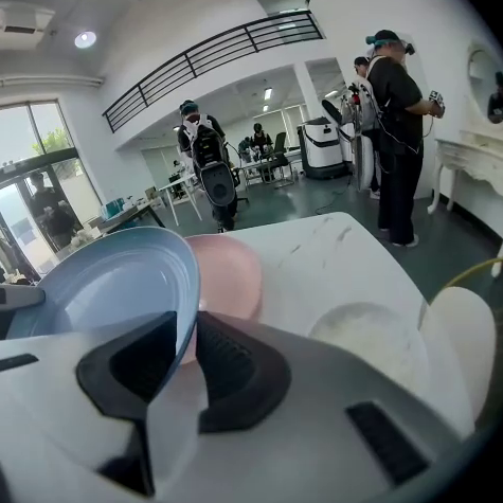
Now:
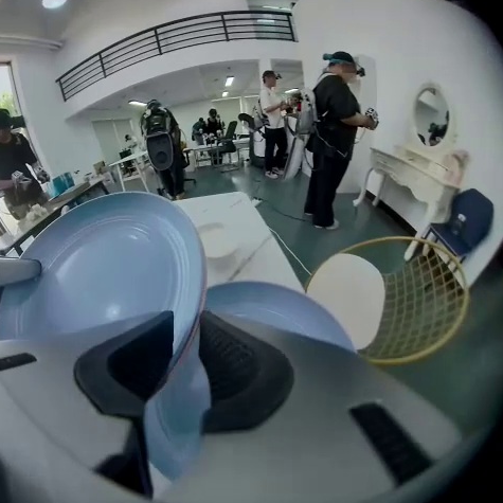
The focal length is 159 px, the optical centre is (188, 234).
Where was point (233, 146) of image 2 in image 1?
[284, 159]
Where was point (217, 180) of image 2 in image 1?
[271, 197]
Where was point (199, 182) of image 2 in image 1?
[252, 201]
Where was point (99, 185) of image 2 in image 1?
[147, 210]
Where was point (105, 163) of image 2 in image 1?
[155, 188]
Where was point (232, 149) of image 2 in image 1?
[283, 163]
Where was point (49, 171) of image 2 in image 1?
[102, 197]
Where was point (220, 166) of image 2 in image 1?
[273, 182]
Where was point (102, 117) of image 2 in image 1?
[150, 145]
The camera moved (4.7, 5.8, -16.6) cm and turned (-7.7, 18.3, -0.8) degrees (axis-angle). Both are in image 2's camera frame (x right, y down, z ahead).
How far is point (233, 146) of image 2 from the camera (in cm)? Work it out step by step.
Match in image 1: (284, 159)
Lens distortion: too large to triangulate
Depth: about 283.4 cm
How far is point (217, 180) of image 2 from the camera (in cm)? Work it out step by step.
Match in image 1: (271, 197)
Lens distortion: too large to triangulate
Depth: about 281.4 cm
